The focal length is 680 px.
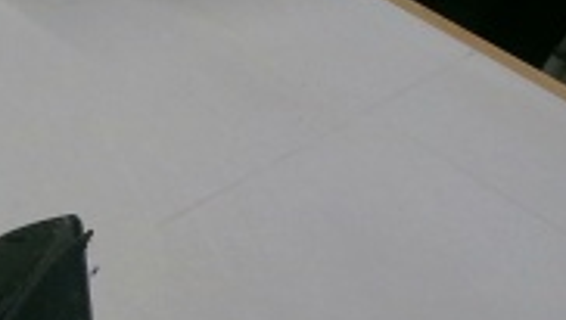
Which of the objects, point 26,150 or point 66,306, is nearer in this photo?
point 66,306

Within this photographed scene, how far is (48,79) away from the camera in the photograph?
23.7cm

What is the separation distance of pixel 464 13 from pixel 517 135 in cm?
145.5

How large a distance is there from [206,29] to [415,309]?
0.555 ft

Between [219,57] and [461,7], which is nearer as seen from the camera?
[219,57]

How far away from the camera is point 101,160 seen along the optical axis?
0.210 metres

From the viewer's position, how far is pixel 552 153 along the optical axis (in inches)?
12.97

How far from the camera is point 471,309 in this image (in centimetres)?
21.0

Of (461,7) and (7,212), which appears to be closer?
(7,212)

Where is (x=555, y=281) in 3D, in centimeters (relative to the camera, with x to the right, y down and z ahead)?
(9.8, 4.4, 24.0)

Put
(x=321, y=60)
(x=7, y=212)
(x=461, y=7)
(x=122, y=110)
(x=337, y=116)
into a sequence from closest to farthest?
(x=7, y=212) → (x=122, y=110) → (x=337, y=116) → (x=321, y=60) → (x=461, y=7)

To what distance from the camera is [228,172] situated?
0.744ft

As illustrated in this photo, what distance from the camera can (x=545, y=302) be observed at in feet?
0.746

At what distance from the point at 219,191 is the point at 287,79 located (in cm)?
9.8

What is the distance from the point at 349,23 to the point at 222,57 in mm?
111

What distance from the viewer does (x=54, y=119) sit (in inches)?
8.63

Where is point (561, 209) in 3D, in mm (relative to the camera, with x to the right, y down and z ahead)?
(119, 21, 287)

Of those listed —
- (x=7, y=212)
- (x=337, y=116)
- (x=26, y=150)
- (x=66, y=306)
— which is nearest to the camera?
(x=66, y=306)

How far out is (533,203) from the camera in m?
0.282

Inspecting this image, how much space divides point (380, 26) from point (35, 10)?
0.196m

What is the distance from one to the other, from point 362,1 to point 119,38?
18.8 cm

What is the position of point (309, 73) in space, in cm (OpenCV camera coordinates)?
(1.2, -3.9, 31.2)

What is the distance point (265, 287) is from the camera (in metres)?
0.187
